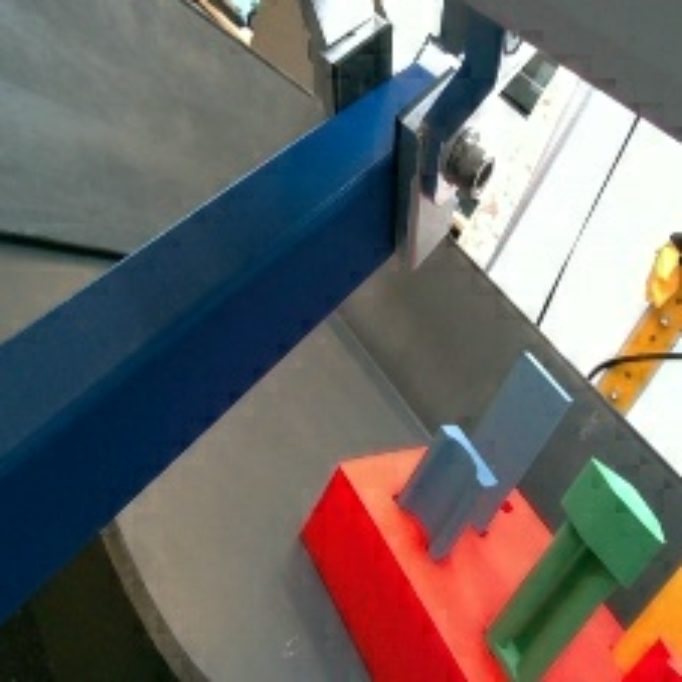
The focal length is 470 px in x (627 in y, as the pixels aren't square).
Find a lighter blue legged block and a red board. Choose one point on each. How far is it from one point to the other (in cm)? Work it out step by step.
Lighter blue legged block: at (448, 490), depth ≈ 29.8 cm
Red board: at (411, 617), depth ≈ 25.9 cm
Offset across the image ≈ 4.9 cm
Depth offset = 29.8 - 25.9 = 3.9 cm
Total distance = √(offset across the image² + depth offset²) = √(4.9² + 3.9²) = 6.3 cm
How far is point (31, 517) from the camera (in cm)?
8.9
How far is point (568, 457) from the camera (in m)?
0.492
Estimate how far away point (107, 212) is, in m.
0.373
